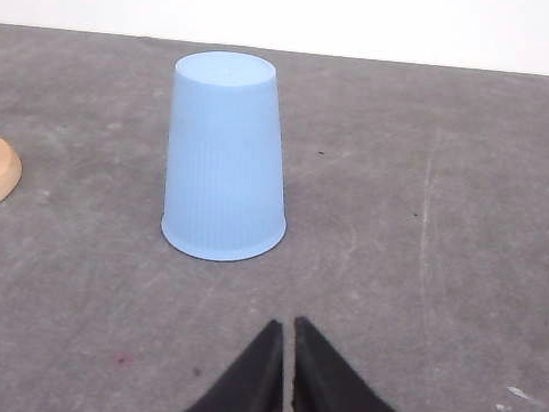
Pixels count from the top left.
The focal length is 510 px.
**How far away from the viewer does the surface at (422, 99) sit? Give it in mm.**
578 millimeters

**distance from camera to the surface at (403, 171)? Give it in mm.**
435 millimeters

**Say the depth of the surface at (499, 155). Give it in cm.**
47.0 centimeters

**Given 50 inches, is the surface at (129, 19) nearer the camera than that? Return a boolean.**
true

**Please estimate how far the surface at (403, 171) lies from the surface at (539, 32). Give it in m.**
0.365 meters

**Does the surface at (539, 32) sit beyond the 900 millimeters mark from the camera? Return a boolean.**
false

